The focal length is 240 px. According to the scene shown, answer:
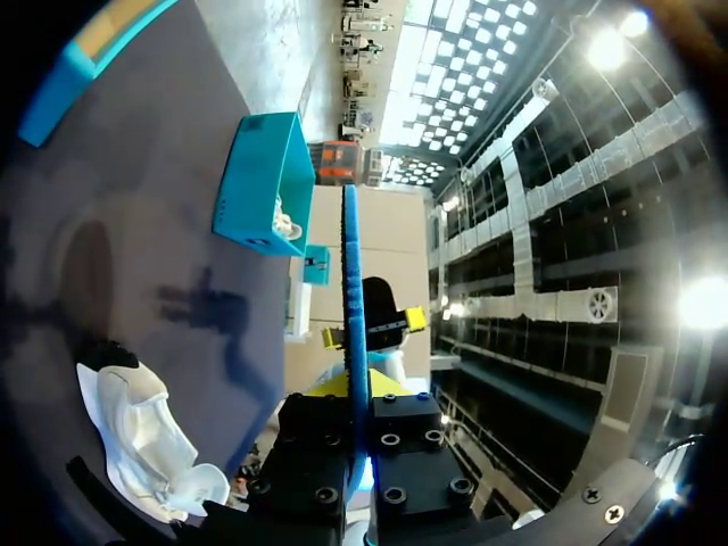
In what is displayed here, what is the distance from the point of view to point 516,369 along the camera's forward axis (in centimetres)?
403.9

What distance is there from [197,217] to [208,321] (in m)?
0.215

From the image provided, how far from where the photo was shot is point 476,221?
6.026 m

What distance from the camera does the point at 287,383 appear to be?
6.941 ft

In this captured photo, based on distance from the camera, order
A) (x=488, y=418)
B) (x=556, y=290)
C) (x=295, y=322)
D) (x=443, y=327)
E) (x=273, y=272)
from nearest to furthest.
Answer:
(x=273, y=272) → (x=295, y=322) → (x=556, y=290) → (x=488, y=418) → (x=443, y=327)

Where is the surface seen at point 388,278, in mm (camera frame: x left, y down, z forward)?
(-278, -6, 2496)

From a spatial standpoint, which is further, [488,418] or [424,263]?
[488,418]

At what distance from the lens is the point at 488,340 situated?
5176 millimetres

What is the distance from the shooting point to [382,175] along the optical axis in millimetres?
3975

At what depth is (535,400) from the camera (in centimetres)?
312.1

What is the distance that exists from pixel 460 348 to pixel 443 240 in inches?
134.66

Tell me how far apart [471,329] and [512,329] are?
1.542m

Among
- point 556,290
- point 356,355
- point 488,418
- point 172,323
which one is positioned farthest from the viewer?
point 488,418

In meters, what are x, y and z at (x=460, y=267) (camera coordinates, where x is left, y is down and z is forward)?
(-2.899, -0.320, 6.682)

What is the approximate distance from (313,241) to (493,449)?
5711mm

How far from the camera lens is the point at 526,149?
3.954 metres

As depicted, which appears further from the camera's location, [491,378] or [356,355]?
[491,378]

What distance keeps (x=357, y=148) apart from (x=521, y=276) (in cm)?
406.3

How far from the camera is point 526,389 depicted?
3555mm

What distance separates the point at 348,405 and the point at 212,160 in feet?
1.634

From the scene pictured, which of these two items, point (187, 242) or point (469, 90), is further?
point (469, 90)

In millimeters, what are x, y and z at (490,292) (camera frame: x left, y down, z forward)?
(-3173, 348, 5312)

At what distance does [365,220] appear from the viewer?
265.4 centimetres
